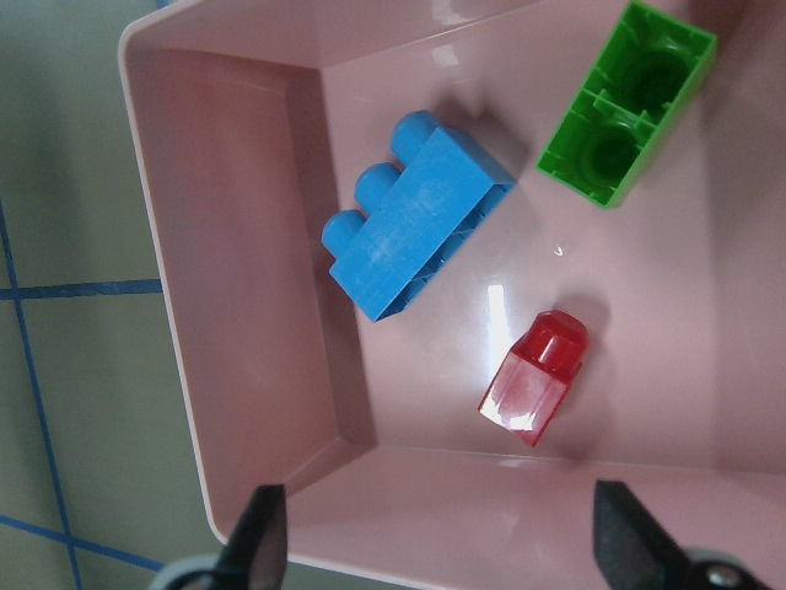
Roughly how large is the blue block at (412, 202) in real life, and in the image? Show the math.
Real size ≈ 9.7 cm
Edges: (341, 285), (470, 137)
Size in the image = √((470 − 341)² + (285 − 137)²) = 196 px
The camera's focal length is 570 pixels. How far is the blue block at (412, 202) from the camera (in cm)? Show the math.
Distance = focal length × real size / size in the image = 570 × 9.7 / 196 = 28.2 cm
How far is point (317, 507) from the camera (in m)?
0.29
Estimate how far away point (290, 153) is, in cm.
33.6
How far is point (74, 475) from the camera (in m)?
0.52
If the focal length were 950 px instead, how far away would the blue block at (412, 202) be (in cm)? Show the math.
Distance = focal length × real size / size in the image = 950 × 9.7 / 196 = 47.0 cm
